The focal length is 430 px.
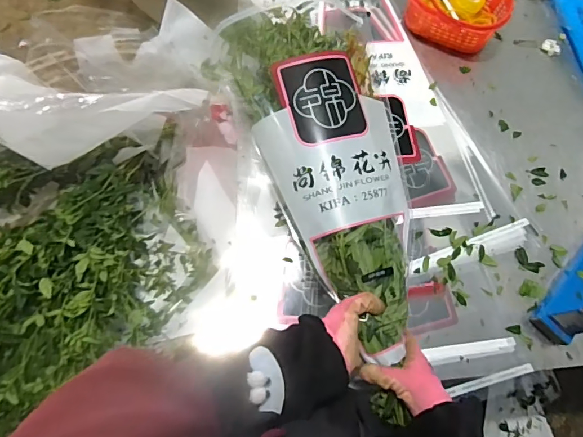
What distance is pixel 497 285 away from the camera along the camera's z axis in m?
0.691

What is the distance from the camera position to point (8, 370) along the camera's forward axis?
80.3 cm

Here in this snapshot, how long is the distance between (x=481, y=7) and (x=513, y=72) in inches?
5.62

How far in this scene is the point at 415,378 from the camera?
526 millimetres

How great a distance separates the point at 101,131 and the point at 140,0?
887mm

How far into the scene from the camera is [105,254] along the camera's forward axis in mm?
991

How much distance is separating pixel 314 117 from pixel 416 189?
24.7cm

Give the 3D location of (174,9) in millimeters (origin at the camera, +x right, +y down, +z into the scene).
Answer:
(-250, -458, 961)

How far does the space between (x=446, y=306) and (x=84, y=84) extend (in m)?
0.968

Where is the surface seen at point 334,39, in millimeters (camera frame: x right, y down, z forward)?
(76, -315, 733)

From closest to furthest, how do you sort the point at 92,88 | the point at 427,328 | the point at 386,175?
the point at 386,175 < the point at 427,328 < the point at 92,88

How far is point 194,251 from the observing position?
1.041m

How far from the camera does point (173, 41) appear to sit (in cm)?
100.0

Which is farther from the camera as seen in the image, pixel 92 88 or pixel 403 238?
pixel 92 88

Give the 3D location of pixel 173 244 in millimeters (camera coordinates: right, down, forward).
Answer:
(-278, 58, 1113)

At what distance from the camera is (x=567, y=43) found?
82.2 cm

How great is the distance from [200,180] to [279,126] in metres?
0.501

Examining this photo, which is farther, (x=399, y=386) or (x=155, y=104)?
(x=155, y=104)

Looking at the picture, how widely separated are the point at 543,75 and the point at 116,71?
996mm

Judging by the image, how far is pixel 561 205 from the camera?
0.720m

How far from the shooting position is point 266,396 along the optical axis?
1.493 ft

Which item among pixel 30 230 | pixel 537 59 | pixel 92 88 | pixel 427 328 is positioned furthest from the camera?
pixel 92 88

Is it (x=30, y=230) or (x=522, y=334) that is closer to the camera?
(x=522, y=334)
